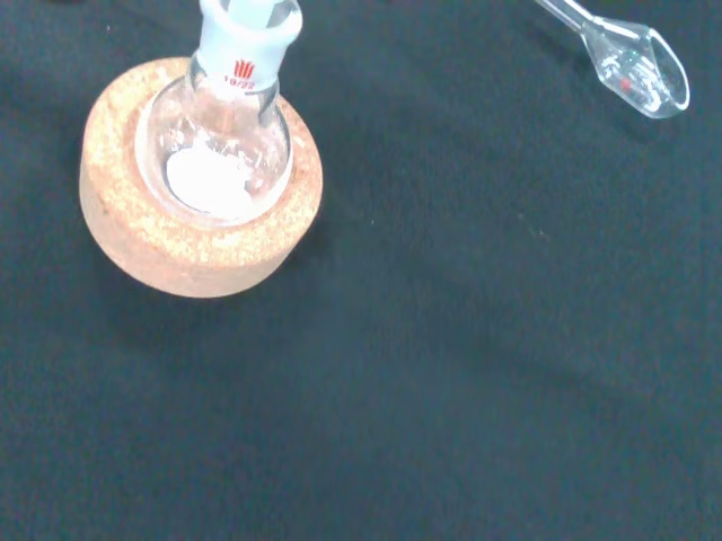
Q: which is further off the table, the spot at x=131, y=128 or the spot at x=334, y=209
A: spot at x=131, y=128
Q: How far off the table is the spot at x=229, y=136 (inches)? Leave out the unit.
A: 1.8
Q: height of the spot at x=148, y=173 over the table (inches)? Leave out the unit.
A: 1.2
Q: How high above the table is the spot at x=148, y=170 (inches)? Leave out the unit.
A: 1.2
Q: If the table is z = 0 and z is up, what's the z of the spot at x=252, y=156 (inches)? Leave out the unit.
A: 1.6
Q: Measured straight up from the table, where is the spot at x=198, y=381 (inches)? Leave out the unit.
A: 0.0
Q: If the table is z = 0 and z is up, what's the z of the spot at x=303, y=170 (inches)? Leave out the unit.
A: 1.2
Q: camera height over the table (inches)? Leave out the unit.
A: 9.1
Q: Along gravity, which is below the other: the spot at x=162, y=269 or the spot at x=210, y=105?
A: spot at x=162, y=269
